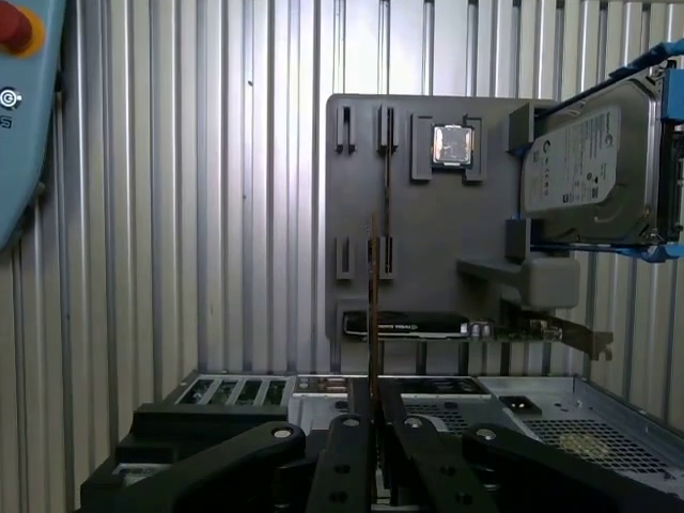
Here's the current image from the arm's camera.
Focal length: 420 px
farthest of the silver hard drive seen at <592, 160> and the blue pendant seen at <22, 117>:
The blue pendant
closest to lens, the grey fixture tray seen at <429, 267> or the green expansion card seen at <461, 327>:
The green expansion card
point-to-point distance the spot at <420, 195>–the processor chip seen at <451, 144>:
0.048 m
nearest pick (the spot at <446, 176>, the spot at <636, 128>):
The spot at <636, 128>
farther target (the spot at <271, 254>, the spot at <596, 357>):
The spot at <271, 254>
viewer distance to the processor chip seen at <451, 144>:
0.353 m
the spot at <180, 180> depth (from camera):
0.364 m
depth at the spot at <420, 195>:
0.366 m
